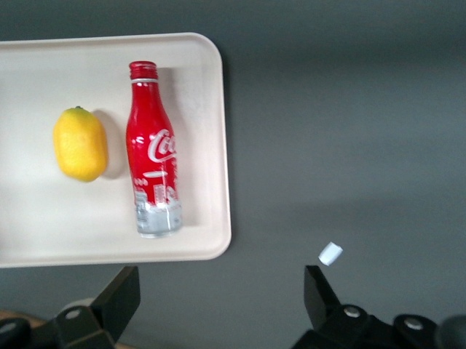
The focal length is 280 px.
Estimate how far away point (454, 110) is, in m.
0.336
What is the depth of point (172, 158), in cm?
30.2
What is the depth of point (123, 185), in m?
0.349
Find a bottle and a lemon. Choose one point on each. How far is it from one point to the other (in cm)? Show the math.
Bottle: at (153, 169), depth ≈ 28.8 cm
Lemon: at (79, 142), depth ≈ 29.3 cm
Difference across the image ≈ 8.4 cm
Depth difference = 29.3 - 28.8 = 0.5 cm
Distance = sqrt(difference across the image^2 + depth difference^2) = sqrt(8.4^2 + 0.5^2) = 8.4 cm
